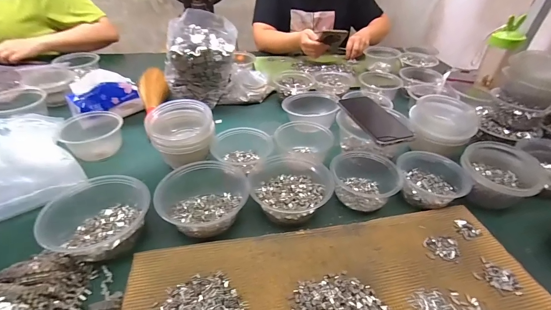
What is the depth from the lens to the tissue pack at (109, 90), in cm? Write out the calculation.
Edges: (65, 98), (142, 102)
Physical span across the view: about 17.9 cm
Span in the image = sqrt((142 - 65)^2 + (102 - 98)^2) = 77 px
Focal length: about 280 px
Distance from the camera = focal length * physical span / span in the image = 280 * 17.9 / 77 = 65.1 cm
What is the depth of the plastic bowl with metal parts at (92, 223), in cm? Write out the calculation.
Edges: (35, 219), (144, 219)
Physical span across the view: about 15.8 cm
Span in the image = 144 - 35 = 109 px
Distance from the camera = focal length * physical span / span in the image = 280 * 15.8 / 109 = 40.6 cm
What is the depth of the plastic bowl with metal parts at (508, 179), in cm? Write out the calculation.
Edges: (467, 174), (546, 174)
Physical span across the view: about 13.9 cm
Span in the image = 546 - 467 = 79 px
Distance from the camera = focal length * physical span / span in the image = 280 * 13.9 / 79 = 49.3 cm
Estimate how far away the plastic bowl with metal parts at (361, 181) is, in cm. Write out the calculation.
Edges: (333, 180), (402, 180)
Physical span across the view: about 11.8 cm
Span in the image = 402 - 333 = 69 px
Distance from the camera = focal length * physical span / span in the image = 280 * 11.8 / 69 = 47.9 cm
